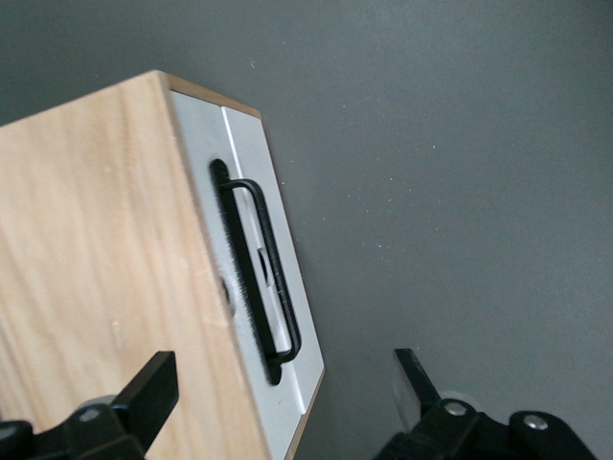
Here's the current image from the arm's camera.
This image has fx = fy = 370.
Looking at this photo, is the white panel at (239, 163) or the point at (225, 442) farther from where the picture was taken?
white panel at (239, 163)
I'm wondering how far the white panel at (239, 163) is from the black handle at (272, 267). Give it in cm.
11.0
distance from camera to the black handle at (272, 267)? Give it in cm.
31.4
